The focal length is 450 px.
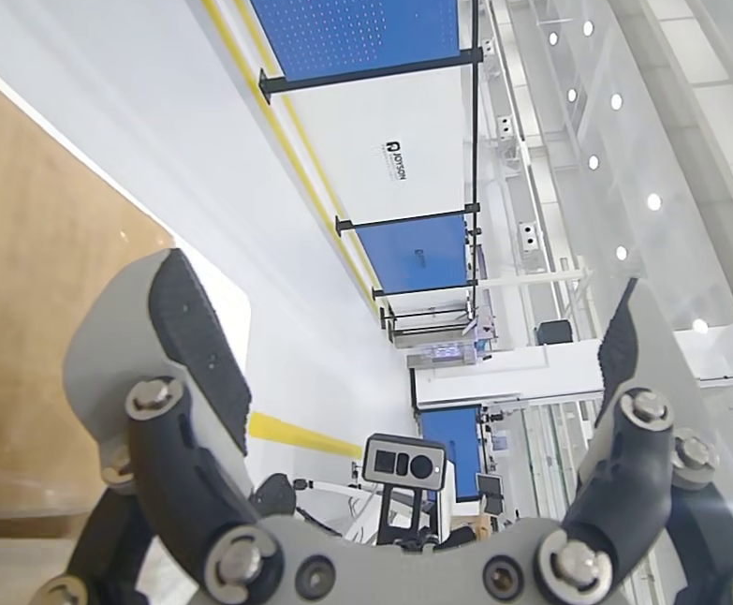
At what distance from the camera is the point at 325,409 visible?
122.76 inches

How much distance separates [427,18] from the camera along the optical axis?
1.964 m

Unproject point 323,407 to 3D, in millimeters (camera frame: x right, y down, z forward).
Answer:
(-278, 699, 3086)

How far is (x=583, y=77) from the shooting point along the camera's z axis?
5.671 meters

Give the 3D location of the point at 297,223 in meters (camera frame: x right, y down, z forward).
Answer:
(-0.426, -0.497, 2.814)

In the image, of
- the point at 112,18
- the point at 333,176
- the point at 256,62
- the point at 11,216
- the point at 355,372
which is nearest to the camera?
the point at 11,216

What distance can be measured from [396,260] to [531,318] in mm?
2912

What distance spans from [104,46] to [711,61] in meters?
5.663

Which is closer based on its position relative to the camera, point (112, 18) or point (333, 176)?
point (112, 18)

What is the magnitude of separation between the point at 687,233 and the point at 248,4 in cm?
519.3

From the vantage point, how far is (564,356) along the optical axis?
5.596m

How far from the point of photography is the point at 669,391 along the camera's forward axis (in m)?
0.084

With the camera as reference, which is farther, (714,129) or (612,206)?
(612,206)

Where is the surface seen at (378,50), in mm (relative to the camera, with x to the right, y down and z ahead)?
(56, -1261, 2128)

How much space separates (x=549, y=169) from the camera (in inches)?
245.64

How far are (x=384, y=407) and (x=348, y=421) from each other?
45.66 inches

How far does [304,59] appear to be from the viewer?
7.217ft

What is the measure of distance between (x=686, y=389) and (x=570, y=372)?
6.098 meters

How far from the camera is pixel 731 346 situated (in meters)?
4.117

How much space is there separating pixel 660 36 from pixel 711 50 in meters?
0.566

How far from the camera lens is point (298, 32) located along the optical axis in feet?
6.801

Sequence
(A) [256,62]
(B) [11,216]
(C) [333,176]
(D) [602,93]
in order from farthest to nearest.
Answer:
(D) [602,93] > (C) [333,176] > (A) [256,62] > (B) [11,216]

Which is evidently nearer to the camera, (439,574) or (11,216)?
(439,574)
